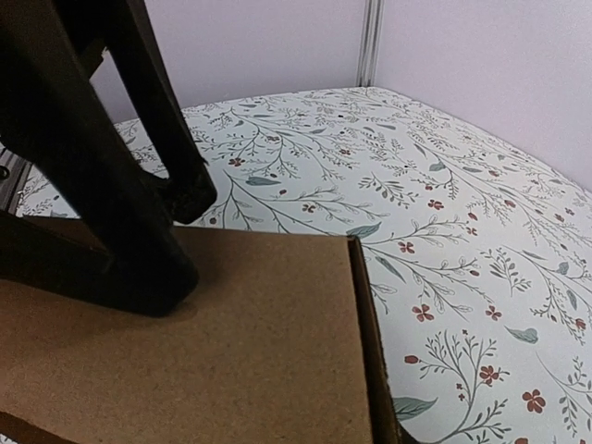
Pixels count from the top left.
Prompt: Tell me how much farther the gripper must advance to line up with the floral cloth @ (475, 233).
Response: 15.9 centimetres.

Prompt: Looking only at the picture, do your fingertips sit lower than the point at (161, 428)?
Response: No.

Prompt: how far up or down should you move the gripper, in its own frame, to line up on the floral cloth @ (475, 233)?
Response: 2.9 centimetres down.

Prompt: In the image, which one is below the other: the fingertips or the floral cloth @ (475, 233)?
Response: The fingertips.

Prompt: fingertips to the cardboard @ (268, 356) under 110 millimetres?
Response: Yes.

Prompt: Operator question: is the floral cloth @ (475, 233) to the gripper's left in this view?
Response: No.

